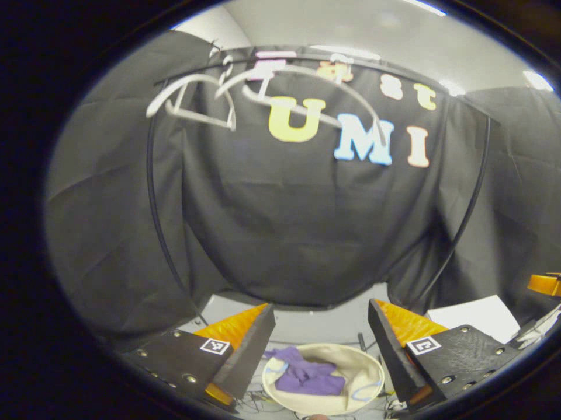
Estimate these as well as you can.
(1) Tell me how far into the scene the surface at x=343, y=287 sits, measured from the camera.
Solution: around 1.209 m
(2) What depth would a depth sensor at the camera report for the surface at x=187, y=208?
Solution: around 1.072 m
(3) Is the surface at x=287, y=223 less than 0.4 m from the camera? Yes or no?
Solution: no
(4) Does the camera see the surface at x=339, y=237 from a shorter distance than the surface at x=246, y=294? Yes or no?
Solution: yes
